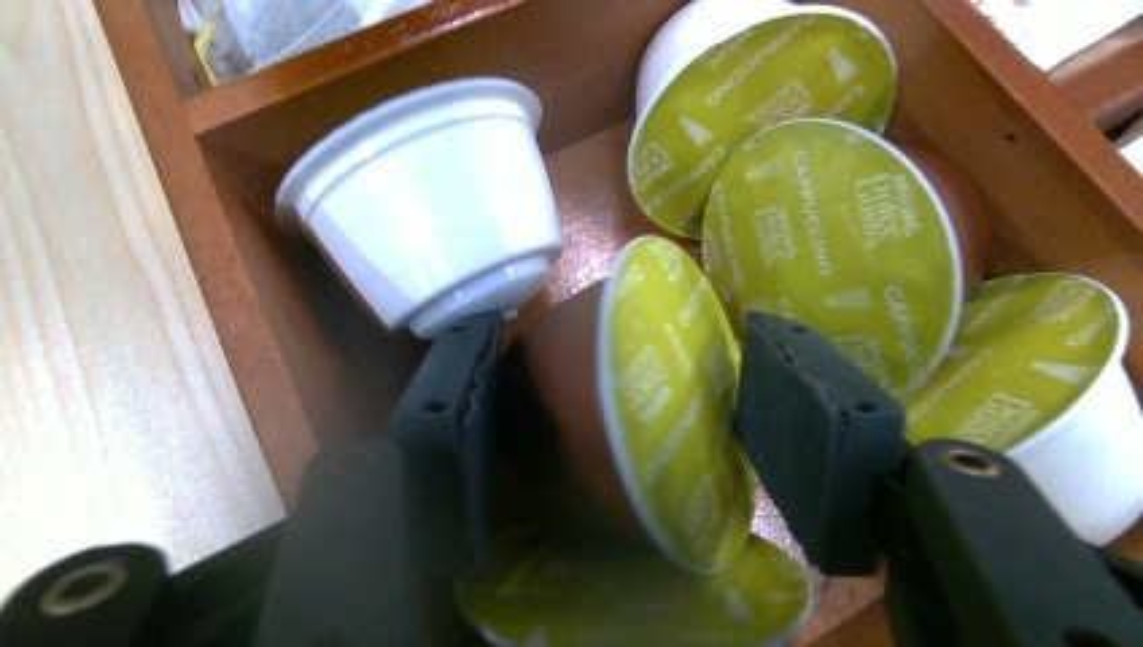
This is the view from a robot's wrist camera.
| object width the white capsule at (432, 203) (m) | 0.042 |
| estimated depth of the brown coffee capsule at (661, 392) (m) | 0.080 |
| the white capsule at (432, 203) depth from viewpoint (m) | 0.094 |
